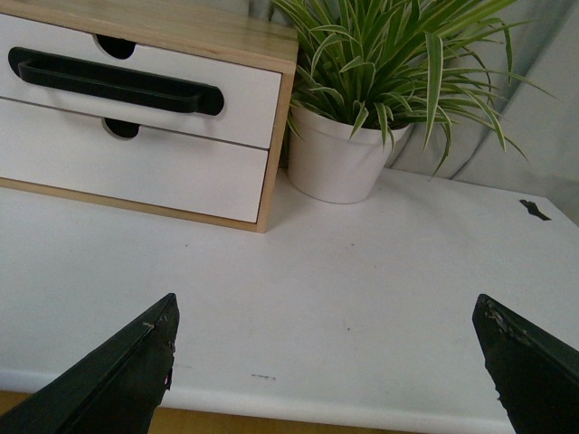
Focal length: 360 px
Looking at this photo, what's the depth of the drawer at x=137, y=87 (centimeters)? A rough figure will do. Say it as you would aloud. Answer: thirty-four centimetres
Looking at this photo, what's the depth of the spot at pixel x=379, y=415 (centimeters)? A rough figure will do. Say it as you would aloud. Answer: thirty centimetres
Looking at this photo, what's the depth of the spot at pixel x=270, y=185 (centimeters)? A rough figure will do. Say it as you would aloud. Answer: forty-two centimetres
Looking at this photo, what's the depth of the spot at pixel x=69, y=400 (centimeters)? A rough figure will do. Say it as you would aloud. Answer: six centimetres
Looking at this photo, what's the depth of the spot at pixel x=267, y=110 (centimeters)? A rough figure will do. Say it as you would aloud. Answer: thirty-six centimetres
